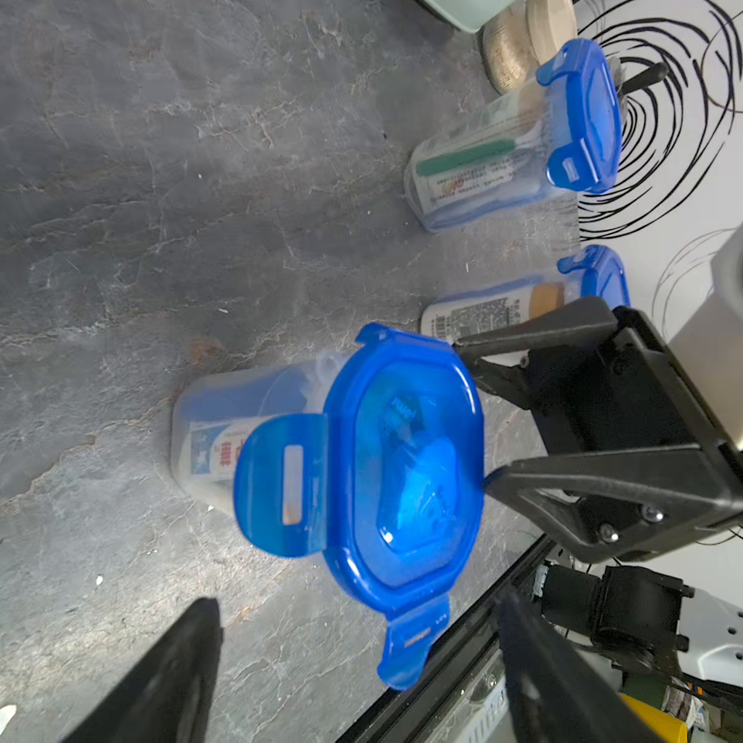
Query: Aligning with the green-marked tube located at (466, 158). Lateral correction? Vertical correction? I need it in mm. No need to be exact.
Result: right: 83, then up: 84
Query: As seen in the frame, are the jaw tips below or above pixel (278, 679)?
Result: above
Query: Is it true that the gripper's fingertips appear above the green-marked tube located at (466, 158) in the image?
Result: no
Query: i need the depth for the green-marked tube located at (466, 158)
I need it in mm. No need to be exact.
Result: 315
